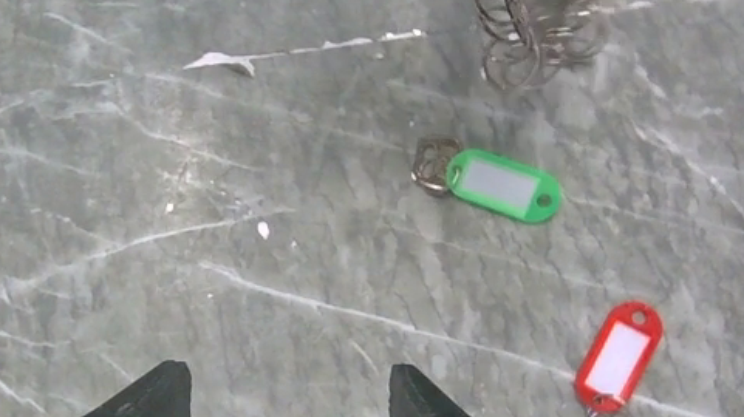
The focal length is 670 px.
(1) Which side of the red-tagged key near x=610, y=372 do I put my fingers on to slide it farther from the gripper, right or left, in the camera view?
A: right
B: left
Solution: B
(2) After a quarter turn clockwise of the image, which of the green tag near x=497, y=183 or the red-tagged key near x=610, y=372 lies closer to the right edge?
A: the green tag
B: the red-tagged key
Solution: A
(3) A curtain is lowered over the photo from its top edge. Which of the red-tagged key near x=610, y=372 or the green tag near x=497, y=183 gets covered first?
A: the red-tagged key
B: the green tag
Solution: B
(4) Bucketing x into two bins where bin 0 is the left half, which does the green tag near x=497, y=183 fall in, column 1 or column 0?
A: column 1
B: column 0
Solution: A
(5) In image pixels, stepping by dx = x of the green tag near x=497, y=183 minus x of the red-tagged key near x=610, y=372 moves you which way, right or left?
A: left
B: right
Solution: A
